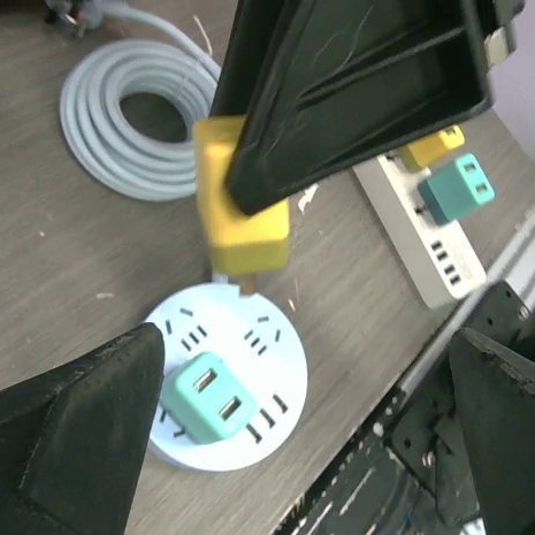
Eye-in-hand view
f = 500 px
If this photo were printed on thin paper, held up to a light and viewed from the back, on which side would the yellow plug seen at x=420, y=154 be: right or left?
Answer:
left
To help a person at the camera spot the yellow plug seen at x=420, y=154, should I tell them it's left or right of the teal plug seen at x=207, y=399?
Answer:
right
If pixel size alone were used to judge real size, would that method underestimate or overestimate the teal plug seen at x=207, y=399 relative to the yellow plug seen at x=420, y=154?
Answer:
overestimate
